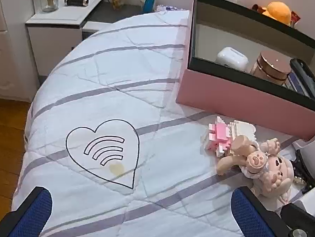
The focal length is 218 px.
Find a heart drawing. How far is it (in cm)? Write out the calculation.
Position in the image: (104, 151)
Edges: (65, 144), (138, 156)
Size in pixels = √((138 − 65)² + (156 − 144)²) = 74 px
Real size ≈ 6.6 cm
Distance from the camera = focal length × real size / size in pixels = 218 × 6.6 / 74 = 19.4 cm
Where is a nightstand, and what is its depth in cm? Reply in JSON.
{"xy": [60, 24], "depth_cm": 87.0}
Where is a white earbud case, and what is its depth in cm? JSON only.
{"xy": [231, 58], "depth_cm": 26.3}
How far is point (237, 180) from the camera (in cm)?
17.9
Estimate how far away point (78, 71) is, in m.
0.244
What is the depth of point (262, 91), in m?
0.193
